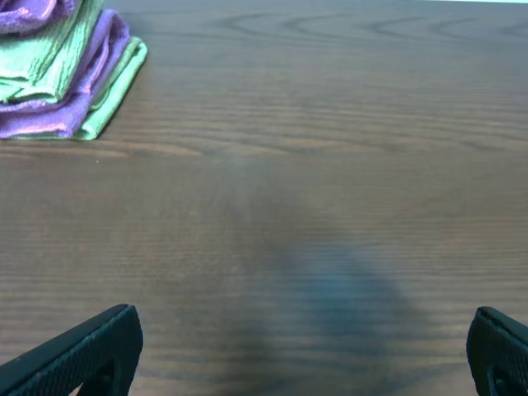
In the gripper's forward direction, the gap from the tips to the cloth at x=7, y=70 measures 7.6 inches.
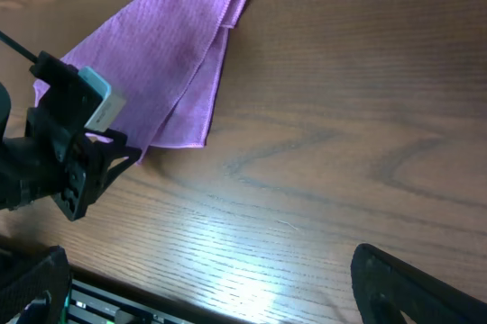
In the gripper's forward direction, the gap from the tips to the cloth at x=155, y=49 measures 11.9 inches.
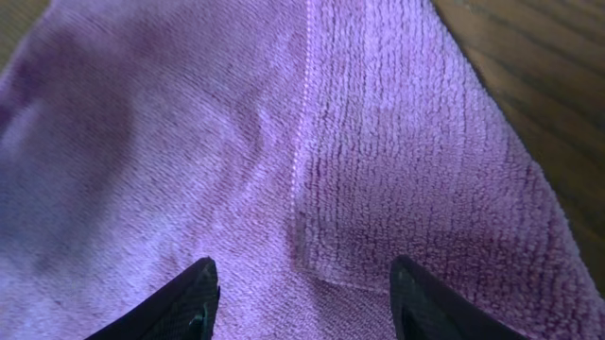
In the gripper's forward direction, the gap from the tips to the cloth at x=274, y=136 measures 2.6 inches.
